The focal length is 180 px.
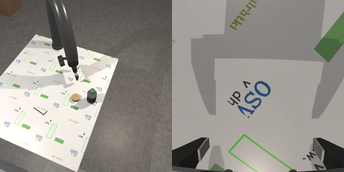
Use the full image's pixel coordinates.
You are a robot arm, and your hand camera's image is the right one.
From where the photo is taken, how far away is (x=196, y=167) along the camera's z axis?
0.617 feet

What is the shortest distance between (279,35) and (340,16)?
65mm

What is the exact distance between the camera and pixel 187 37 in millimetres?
167

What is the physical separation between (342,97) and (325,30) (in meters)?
0.068

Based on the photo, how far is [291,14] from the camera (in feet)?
0.523

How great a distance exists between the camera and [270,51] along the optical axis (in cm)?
16.5

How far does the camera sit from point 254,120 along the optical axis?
0.176m

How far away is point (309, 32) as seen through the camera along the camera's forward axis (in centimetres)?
16.1

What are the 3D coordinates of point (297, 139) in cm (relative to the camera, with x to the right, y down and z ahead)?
(4.0, 5.3, 17.7)

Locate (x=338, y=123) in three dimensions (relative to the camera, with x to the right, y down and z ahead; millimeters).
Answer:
(82, 38, 172)

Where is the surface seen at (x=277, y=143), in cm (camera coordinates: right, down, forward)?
(2.0, 5.8, 17.8)

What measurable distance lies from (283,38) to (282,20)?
17 millimetres

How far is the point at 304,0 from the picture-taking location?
0.157 m

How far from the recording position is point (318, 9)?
0.516ft

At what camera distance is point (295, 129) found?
17.5cm
